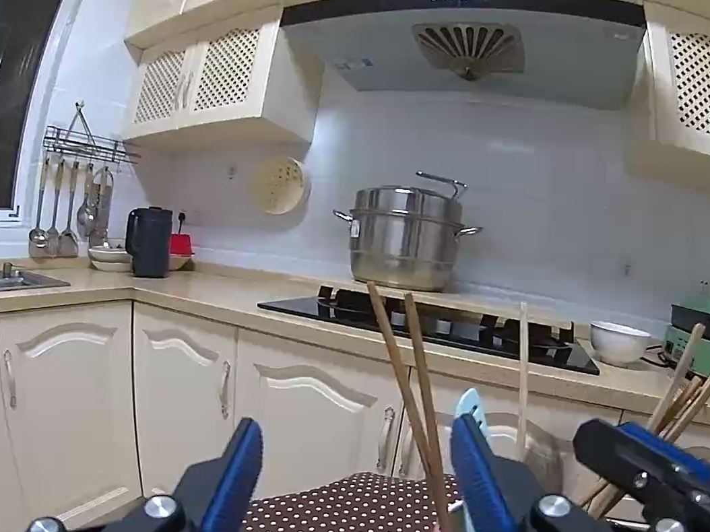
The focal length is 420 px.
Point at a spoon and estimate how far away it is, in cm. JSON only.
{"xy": [38, 240], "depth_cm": 119.2}
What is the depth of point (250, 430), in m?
0.12
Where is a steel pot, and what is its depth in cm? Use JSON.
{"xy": [405, 230], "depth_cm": 96.0}
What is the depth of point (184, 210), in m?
1.72
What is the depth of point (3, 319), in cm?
70.0
